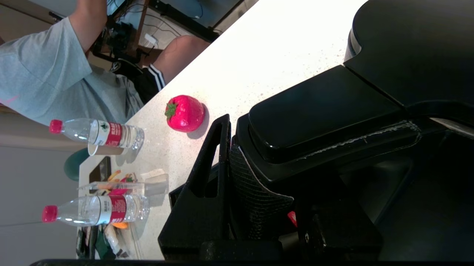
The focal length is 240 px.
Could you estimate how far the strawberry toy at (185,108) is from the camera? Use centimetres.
That's 45.5 cm.

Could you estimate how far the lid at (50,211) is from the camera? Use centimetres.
That's 46.8 cm.

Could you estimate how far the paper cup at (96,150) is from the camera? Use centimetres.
That's 65.3 cm.

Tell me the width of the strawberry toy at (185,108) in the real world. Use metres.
I'd put it at 0.076 m.

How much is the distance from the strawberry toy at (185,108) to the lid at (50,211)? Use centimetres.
Straight line: 33.7 cm.

